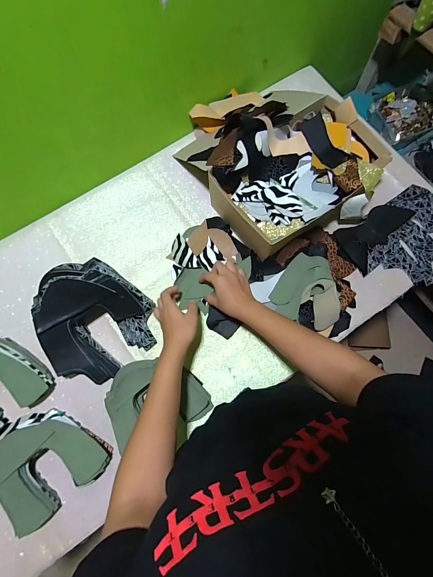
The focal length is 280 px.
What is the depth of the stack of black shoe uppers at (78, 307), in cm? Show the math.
Edges: (94, 258), (95, 384)
Physical size ≈ 24.0 cm
Size in the image = √((95 - 94)² + (384 - 258)²) = 126 px
Distance = focal length × physical size / size in the image = 280 × 24.0 / 126 = 53.3 cm
